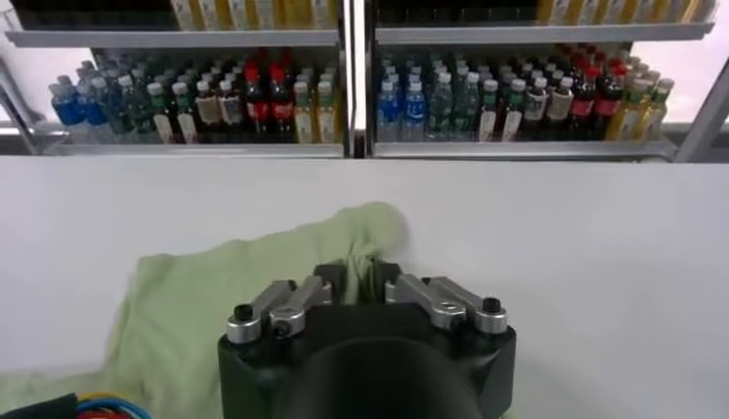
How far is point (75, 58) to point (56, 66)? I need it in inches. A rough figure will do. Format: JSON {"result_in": 3}
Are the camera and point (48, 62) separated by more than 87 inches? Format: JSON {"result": false}
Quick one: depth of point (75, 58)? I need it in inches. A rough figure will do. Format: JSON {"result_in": 41}
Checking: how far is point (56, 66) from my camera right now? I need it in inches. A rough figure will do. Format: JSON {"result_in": 41}
